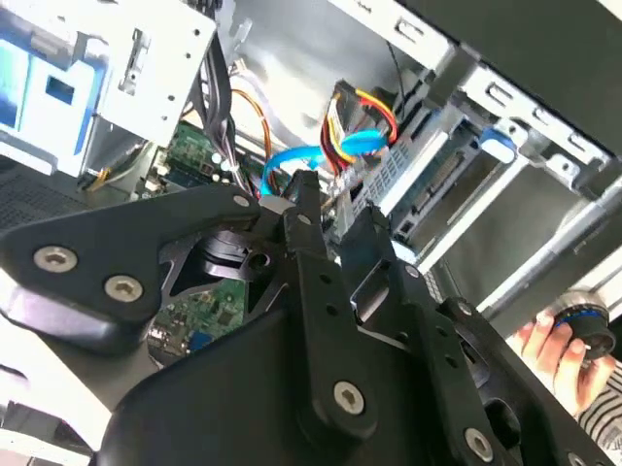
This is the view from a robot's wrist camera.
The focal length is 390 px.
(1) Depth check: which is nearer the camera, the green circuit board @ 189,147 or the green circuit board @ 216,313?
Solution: The green circuit board @ 189,147 is closer.
